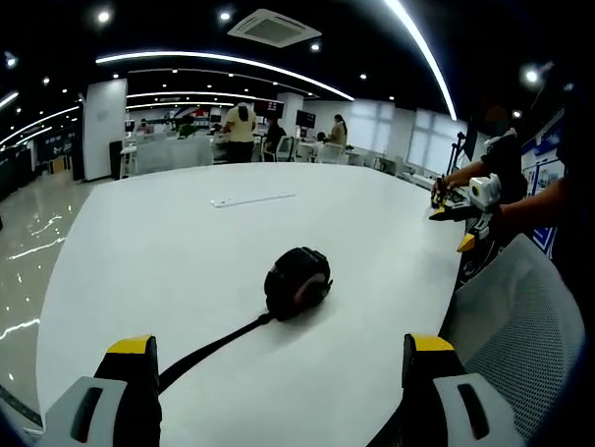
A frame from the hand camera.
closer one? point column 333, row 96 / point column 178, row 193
Point column 178, row 193.
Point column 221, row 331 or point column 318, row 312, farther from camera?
Point column 318, row 312.
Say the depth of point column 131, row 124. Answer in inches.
161.0 inches.
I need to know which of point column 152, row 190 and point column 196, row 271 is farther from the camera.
Point column 152, row 190.
